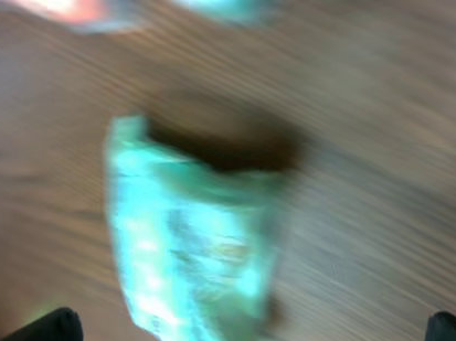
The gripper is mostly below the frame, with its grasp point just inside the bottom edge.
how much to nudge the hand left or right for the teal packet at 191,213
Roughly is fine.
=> 25 millimeters left.
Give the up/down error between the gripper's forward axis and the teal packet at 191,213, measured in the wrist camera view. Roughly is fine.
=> 9 millimeters up.
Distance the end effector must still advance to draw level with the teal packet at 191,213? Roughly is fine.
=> 50 millimeters.
